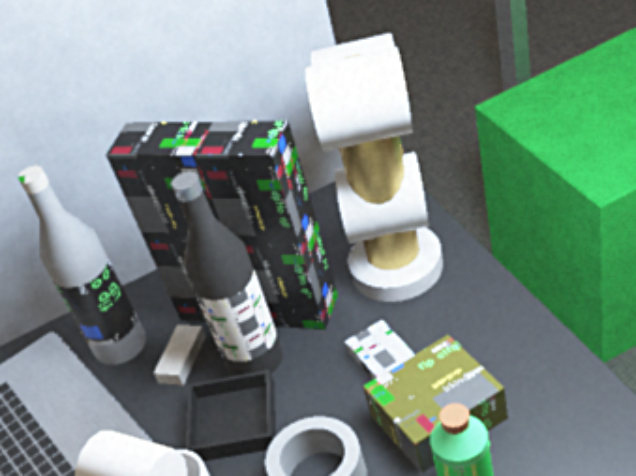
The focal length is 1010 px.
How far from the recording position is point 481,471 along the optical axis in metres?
1.048

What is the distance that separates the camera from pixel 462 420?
1.016 metres

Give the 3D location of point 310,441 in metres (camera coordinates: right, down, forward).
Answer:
(-0.009, 0.238, 1.163)

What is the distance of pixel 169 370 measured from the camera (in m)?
1.306

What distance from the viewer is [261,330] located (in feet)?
4.089

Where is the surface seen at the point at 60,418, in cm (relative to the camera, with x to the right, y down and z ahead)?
(-33.4, 23.5, 129.3)

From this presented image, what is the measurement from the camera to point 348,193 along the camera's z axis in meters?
1.259

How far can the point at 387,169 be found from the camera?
121.2 centimetres

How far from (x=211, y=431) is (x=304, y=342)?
0.177 m

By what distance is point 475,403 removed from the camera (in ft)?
3.653

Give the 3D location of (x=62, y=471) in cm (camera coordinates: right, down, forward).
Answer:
(-31.6, 28.9, 122.5)

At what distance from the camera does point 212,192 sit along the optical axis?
1207mm

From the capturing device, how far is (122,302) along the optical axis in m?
1.325
